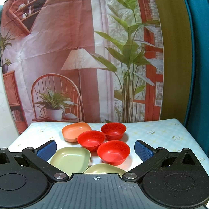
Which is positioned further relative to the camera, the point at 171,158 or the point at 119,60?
the point at 119,60

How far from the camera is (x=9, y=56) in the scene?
69.7cm

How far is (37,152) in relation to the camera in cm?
8.4

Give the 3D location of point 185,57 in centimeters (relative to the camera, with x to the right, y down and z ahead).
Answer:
(54.4, -32.2, 62.0)

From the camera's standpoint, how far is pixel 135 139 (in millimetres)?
540

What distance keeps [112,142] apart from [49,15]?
0.844 meters

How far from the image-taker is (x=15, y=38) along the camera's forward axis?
2.101 ft

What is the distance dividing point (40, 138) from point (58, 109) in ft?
0.931

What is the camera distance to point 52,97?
77.9cm

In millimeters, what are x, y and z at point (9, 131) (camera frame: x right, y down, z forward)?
(-1017, 274, 963)

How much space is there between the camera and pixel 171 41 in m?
0.595

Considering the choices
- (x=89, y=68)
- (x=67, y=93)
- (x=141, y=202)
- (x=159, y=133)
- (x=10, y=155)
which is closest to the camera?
(x=141, y=202)

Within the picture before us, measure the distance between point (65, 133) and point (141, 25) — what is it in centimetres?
73.3

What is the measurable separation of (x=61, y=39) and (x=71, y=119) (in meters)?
0.546

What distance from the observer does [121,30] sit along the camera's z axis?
0.583 metres

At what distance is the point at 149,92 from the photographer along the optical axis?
0.681 m
